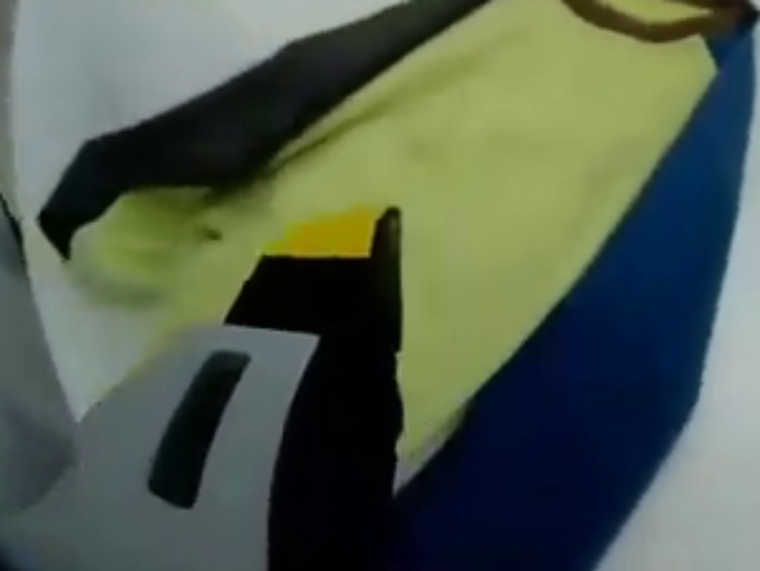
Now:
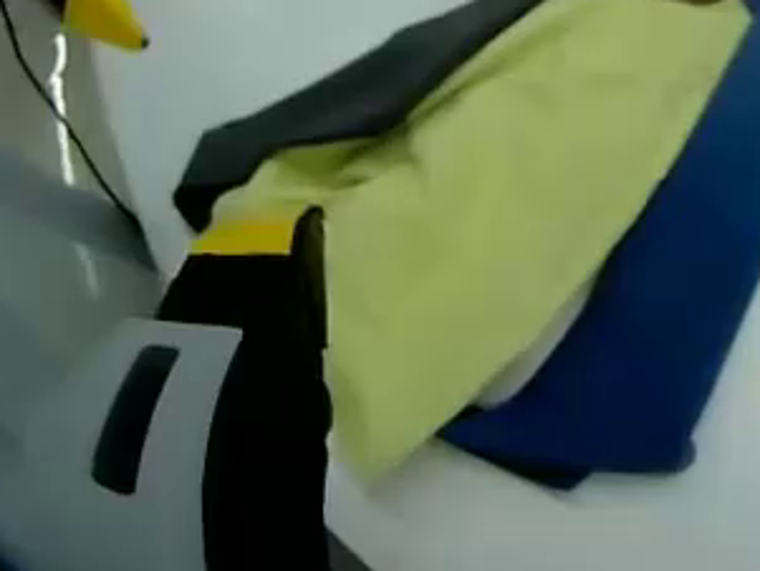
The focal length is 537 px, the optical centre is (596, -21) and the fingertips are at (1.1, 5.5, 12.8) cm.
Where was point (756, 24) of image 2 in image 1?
[723, 72]
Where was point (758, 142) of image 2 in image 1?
[713, 224]
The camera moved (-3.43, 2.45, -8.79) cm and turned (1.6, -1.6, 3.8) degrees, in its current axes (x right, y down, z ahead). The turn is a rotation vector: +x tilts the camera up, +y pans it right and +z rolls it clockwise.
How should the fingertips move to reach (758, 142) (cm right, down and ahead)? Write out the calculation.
Same point in image 1: (713, 224)
Lens distortion: too large to triangulate
Depth: about 29.0 cm
Right of the camera: about 9.4 cm
Down from the camera: about 9.5 cm
Offset = (right, down, depth) - fingertips = (9.4, 9.5, 29.0) - (1.1, 5.5, 12.8) = (8.3, 4.0, 16.2) cm
Would closing now pinch that exact spot? no
